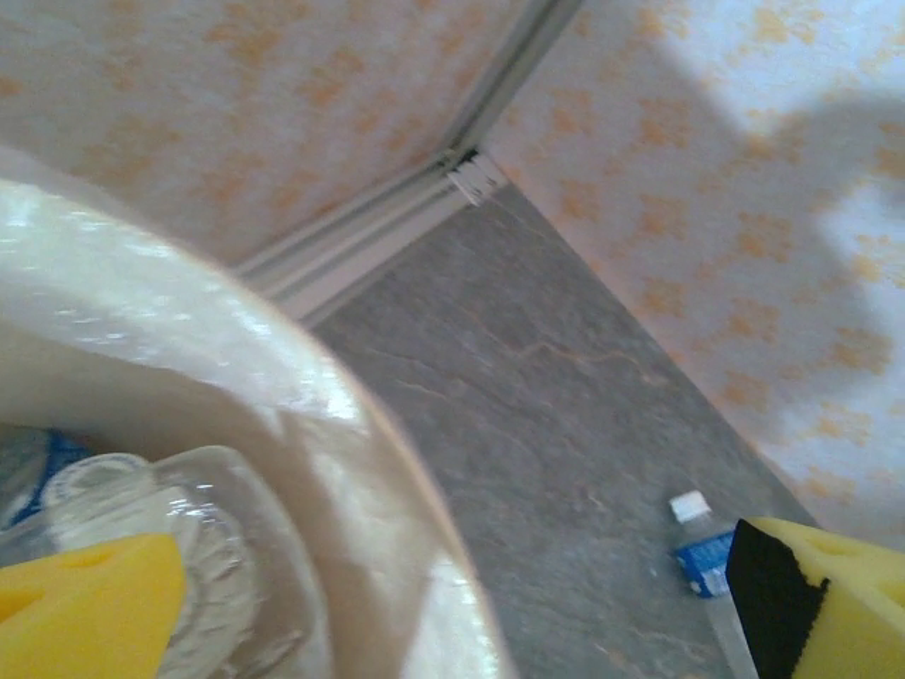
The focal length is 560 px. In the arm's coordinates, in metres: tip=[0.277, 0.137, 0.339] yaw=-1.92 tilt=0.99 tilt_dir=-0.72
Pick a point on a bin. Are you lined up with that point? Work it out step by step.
Bin: pixel (214, 326)
Where the gripper would land, going straight down: (215, 589)
Error right in the image ≈ -0.042 m
Error up in the image ≈ 0.054 m
Image right, in the arm's axes = (cos(yaw), sin(yaw)) = (cos(-1.92), sin(-1.92)) = (-0.342, -0.940)
Image up, in the arm's axes = (-sin(yaw), cos(yaw)) = (0.940, -0.342)
Move = error right * image right + error up * image up = -0.042 * (-0.342, -0.940) + 0.054 * (0.940, -0.342) = (0.065, 0.021) m
New position = tip + move = (0.277, 0.137) + (0.065, 0.021) = (0.342, 0.158) m
Distance to move = sqrt(0.065^2 + 0.021^2) = 0.068 m
Lined up (within 0.02 m)? 0.068 >= 0.02, so no
